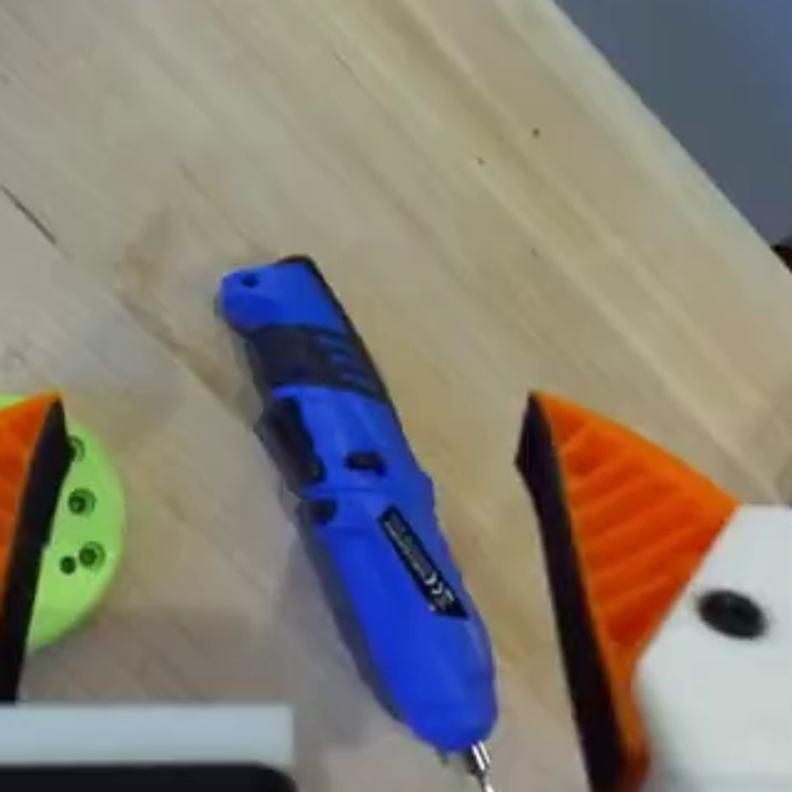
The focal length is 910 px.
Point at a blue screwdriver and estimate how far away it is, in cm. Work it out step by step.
Position in the image: (363, 535)
Opposite edges: (269, 264), (464, 756)
Apparent span = sqrt((464 - 269)^2 + (756 - 264)^2) = 529 px
Real span ≈ 20.1 cm
Depth = focal length * real span / apparent span = 910 * 20.1 / 529 = 34.6 cm
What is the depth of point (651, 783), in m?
0.104
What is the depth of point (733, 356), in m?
0.508
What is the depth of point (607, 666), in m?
0.117
